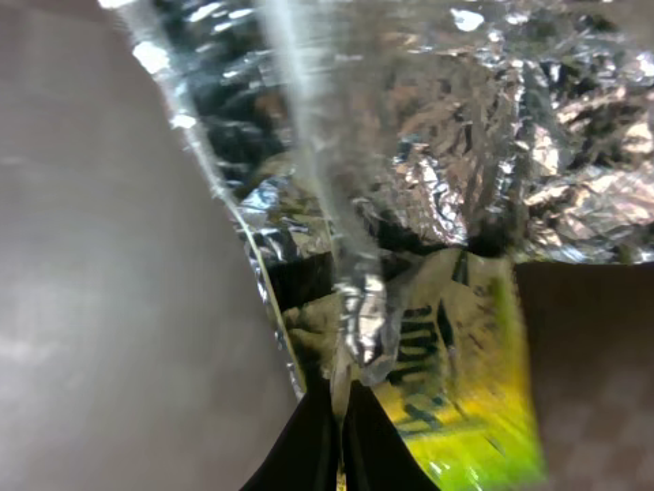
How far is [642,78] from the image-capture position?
8.5cm

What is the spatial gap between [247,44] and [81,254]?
0.051 m

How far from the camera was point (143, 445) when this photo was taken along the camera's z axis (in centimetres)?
10.5

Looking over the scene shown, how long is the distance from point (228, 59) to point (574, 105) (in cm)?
6.6

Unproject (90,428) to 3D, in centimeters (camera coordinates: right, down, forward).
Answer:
(-5.4, 4.2, 10.1)

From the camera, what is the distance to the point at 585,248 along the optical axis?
97 mm

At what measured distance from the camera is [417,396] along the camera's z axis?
0.321 ft

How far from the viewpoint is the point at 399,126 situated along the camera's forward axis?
0.083m

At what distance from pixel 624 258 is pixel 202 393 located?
0.102 m

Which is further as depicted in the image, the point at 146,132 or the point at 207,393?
the point at 207,393

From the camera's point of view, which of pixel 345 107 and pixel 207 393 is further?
pixel 207 393

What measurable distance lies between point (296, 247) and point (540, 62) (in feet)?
0.193

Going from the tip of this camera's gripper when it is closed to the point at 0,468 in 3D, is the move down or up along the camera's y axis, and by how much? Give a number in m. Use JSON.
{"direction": "down", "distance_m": 0.018}

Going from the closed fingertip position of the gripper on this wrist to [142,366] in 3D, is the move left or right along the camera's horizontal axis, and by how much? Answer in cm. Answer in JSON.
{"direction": "left", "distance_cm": 4.1}

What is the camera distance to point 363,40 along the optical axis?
0.077 meters

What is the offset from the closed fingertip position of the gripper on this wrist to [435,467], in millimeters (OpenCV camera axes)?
(24, 17, 5)

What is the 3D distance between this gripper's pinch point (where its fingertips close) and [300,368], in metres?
0.010

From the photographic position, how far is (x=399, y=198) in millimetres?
88

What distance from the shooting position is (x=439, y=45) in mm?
81

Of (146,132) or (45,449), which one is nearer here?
(146,132)

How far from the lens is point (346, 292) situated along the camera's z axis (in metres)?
0.092

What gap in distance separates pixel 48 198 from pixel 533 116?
0.308ft

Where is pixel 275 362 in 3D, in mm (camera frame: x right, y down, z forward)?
(-12, 27, 101)

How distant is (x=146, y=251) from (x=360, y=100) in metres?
0.051

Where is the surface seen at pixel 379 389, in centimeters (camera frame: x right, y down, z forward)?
(1.1, 3.1, 9.6)
